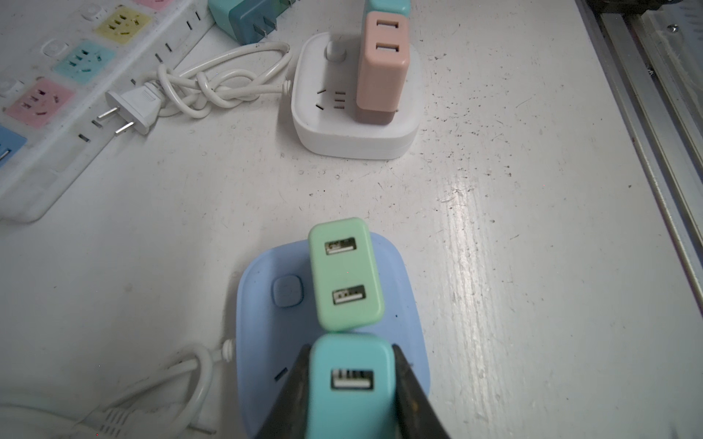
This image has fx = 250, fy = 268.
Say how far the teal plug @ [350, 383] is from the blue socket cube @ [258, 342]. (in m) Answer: 0.075 m.
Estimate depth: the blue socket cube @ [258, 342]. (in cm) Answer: 12.7 cm.
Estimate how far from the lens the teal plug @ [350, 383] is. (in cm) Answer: 7.1 cm.
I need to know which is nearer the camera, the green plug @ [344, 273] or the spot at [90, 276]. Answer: The green plug @ [344, 273].
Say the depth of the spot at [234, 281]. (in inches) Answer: 6.6 in.
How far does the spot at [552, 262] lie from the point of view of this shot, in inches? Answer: 6.9 in.
